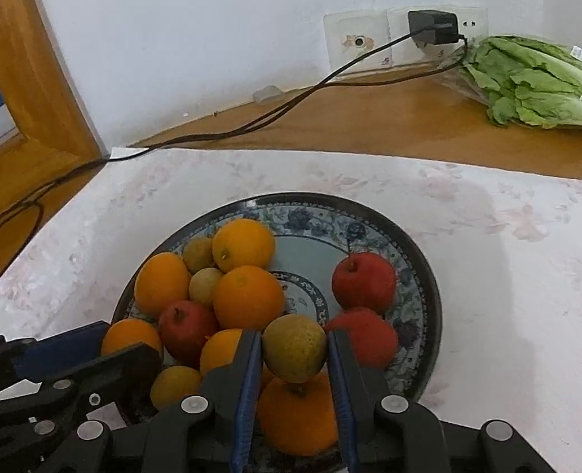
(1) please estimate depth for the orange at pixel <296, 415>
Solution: About 11.2 cm.
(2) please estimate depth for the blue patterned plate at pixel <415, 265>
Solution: About 17.0 cm.
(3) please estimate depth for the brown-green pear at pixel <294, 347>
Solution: About 11.1 cm.
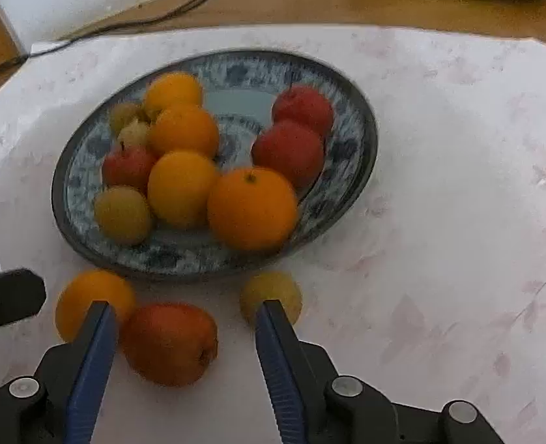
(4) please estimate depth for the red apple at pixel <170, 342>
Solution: About 12.7 cm.
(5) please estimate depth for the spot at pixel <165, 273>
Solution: About 15.6 cm.
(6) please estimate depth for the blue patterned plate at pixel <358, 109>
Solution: About 20.3 cm.
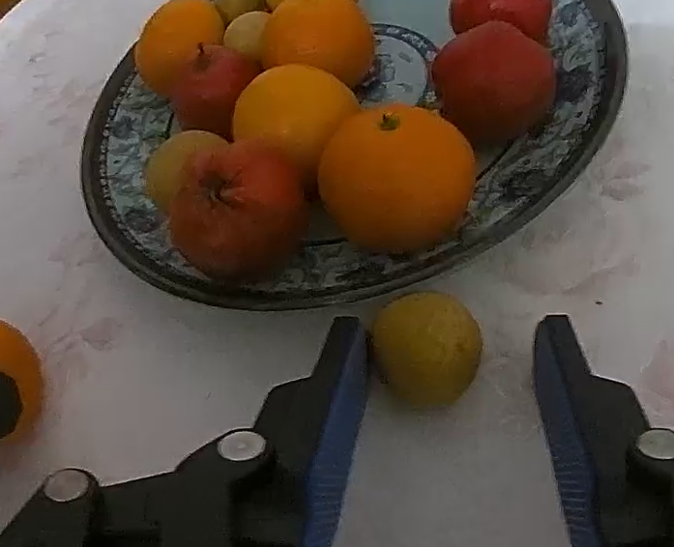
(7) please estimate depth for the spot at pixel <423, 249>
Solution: About 13.1 cm.
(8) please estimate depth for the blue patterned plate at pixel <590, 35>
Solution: About 15.5 cm.
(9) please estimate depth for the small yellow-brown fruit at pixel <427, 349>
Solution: About 11.7 cm.
